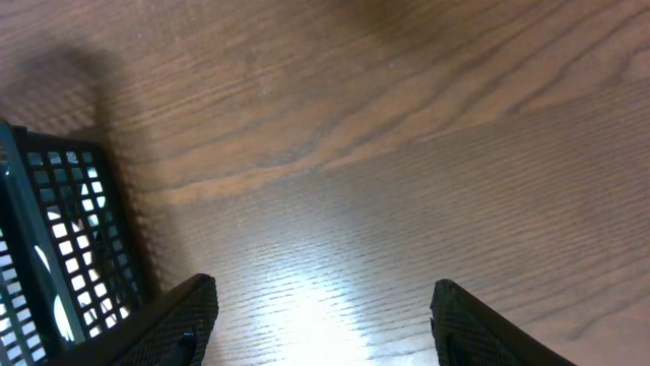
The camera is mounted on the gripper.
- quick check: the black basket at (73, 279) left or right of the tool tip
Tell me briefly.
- Pretty sure it's left.
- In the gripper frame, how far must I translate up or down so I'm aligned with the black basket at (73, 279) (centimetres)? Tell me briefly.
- Move 7.8 centimeters down.
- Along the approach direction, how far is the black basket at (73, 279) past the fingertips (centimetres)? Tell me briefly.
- It's 9.8 centimeters.
